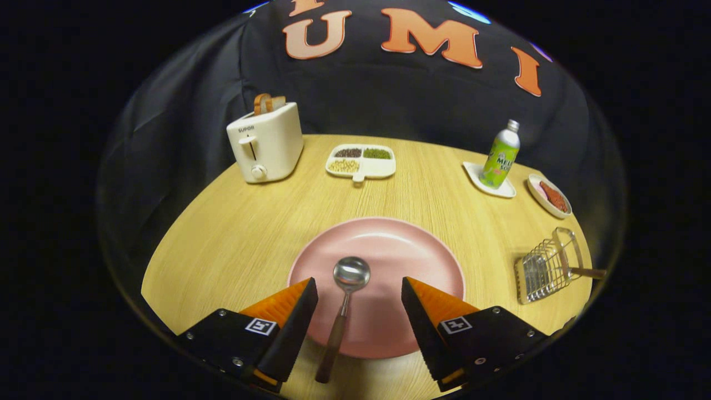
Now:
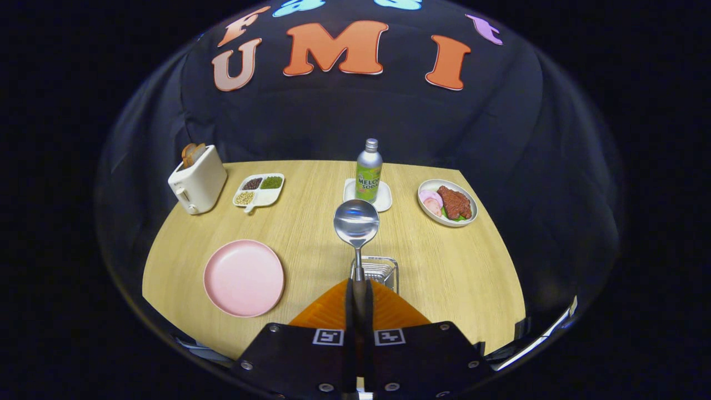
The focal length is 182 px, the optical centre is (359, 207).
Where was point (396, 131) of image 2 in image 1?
[494, 124]
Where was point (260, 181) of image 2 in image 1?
[359, 151]
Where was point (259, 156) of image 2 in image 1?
[336, 133]
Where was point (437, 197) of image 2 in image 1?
[542, 190]
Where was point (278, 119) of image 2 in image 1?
[371, 91]
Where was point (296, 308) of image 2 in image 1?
hidden
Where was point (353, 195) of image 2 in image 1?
[478, 178]
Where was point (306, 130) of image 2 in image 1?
[404, 108]
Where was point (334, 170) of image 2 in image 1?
[442, 153]
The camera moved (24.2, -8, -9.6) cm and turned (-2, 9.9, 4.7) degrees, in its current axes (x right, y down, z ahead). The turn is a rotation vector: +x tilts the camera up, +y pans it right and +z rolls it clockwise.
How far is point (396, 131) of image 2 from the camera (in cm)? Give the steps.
Same point in image 1: (494, 124)
Lens distortion: too large to triangulate
Depth by eye ~ 62.7 cm
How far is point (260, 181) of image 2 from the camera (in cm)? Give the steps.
Same point in image 1: (359, 151)
Lens distortion: too large to triangulate
Depth by eye ~ 55.0 cm
